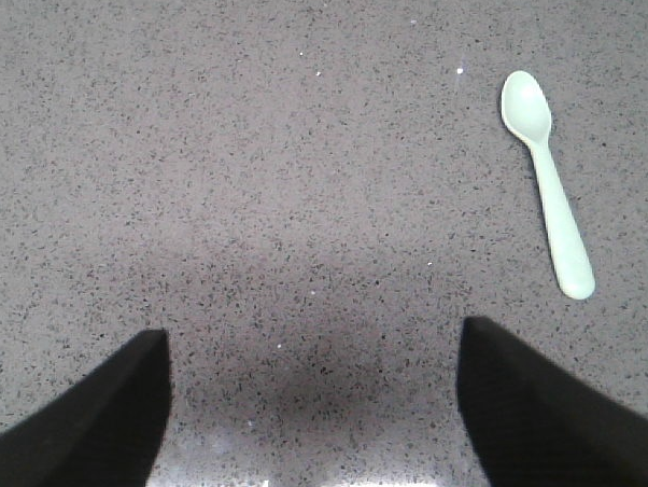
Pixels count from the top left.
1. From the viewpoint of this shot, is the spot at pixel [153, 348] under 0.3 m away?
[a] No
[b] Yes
b
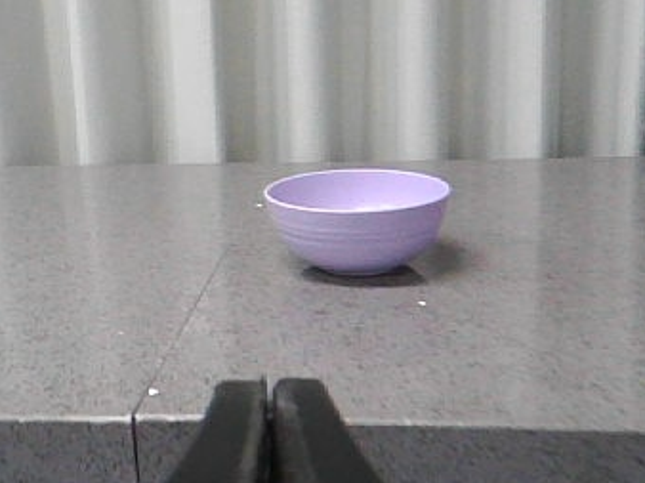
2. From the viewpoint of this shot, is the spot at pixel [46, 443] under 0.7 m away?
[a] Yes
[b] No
a
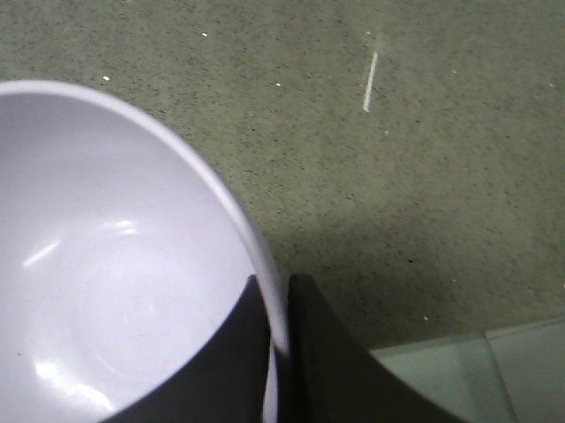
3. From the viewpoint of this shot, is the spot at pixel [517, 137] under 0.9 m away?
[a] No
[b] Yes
b
